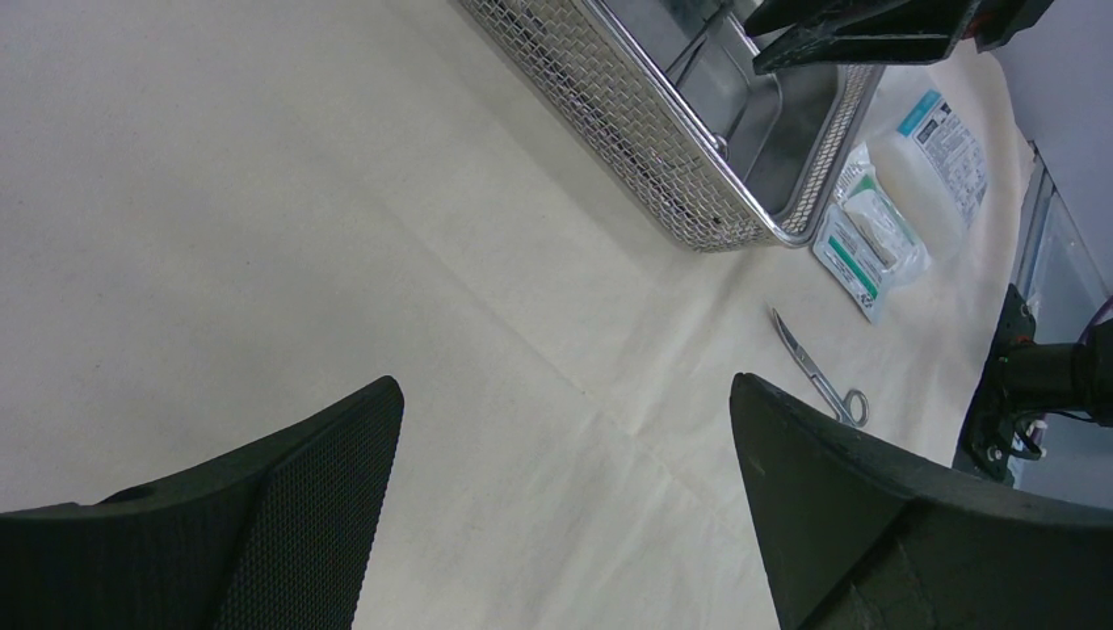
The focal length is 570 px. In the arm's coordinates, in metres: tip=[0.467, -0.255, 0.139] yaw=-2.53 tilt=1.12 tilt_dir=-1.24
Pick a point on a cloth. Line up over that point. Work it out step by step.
Cloth: at (314, 213)
Spot straight below the gripper: (431, 399)
Error right in the image ≈ -0.054 m
Error up in the image ≈ 0.073 m
Image right, in the arm's axes = (cos(yaw), sin(yaw)) = (cos(-2.53), sin(-2.53)) = (-0.819, -0.574)
Image up, in the arm's axes = (-sin(yaw), cos(yaw)) = (0.574, -0.819)
Move = error right * image right + error up * image up = -0.054 * (-0.819, -0.574) + 0.073 * (0.574, -0.819) = (0.086, -0.029) m
Goal = tip + move = (0.467, -0.255) + (0.086, -0.029) = (0.553, -0.284) m
Length of the move = sqrt(0.086^2 + (-0.029)^2) = 0.091 m
Lined up before the move (within 0.02 m)? 0.091 >= 0.02, so no
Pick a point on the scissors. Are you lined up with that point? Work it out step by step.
Scissors: at (840, 403)
Spot straight below the gripper: (431, 399)
Error right in the image ≈ 0.306 m
Error up in the image ≈ 0.003 m
Image right, in the arm's axes = (cos(yaw), sin(yaw)) = (cos(-2.53), sin(-2.53)) = (-0.819, -0.574)
Image up, in the arm's axes = (-sin(yaw), cos(yaw)) = (0.574, -0.819)
Move = error right * image right + error up * image up = 0.306 * (-0.819, -0.574) + 0.003 * (0.574, -0.819) = (-0.249, -0.178) m
Goal = tip + move = (0.467, -0.255) + (-0.249, -0.178) = (0.218, -0.433) m
Length of the move = sqrt((-0.249)^2 + (-0.178)^2) = 0.306 m
Lined up (within 0.02 m)? 0.306 >= 0.02, so no
